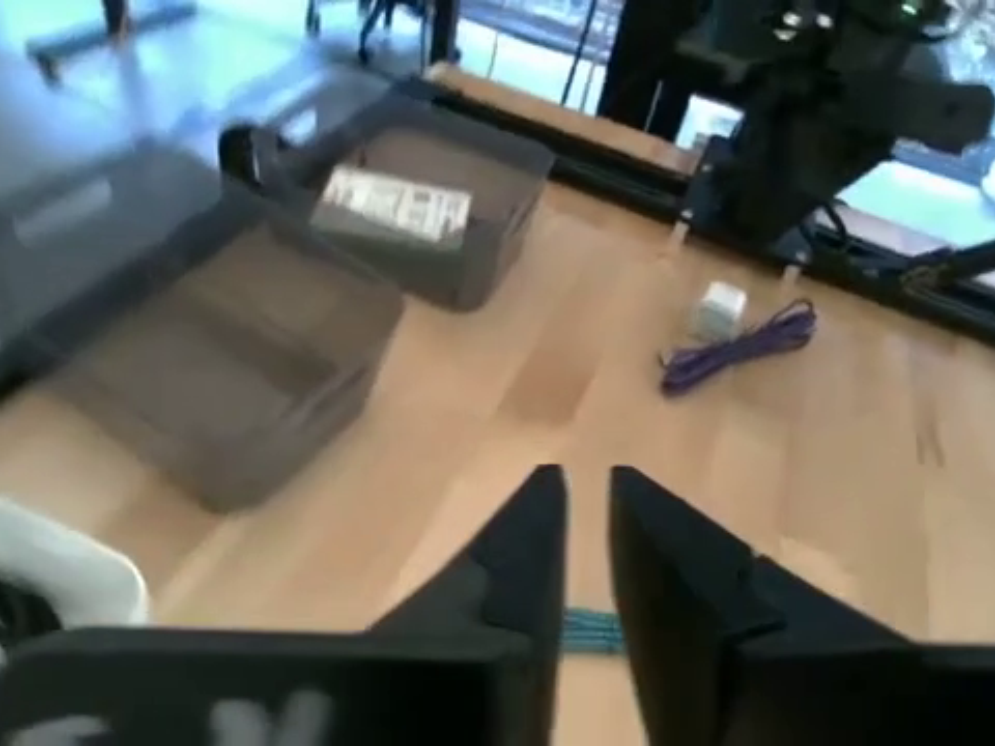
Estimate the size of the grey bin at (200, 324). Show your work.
Physical size ~ 20.2 cm
Edges: (26, 191), (341, 427)
Size in the image = sqrt((341 - 26)**2 + (427 - 191)**2) = 394 px
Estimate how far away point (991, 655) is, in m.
0.034
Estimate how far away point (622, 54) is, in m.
0.879
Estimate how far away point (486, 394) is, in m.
0.441
